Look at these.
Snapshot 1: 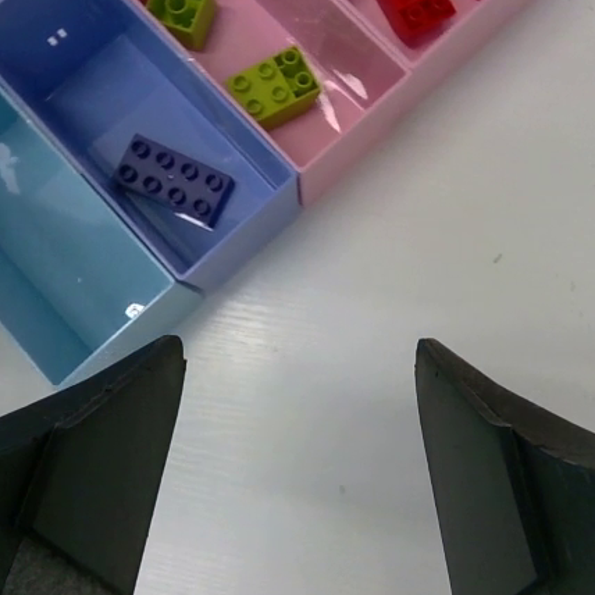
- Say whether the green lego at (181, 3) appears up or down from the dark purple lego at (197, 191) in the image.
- up
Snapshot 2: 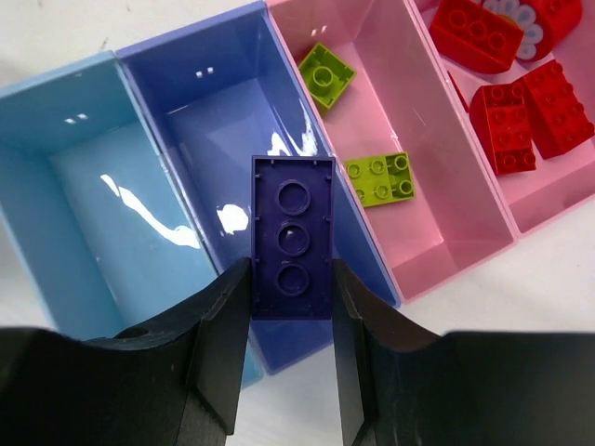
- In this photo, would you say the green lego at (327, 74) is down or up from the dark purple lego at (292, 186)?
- up
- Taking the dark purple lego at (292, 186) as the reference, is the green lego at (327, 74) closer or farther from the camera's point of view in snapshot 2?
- farther
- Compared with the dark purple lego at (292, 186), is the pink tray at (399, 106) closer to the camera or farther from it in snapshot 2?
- farther
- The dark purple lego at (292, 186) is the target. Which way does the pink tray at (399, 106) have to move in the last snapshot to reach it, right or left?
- left
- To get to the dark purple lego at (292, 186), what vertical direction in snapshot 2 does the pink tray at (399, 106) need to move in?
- down
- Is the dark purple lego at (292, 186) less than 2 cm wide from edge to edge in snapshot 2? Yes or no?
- no
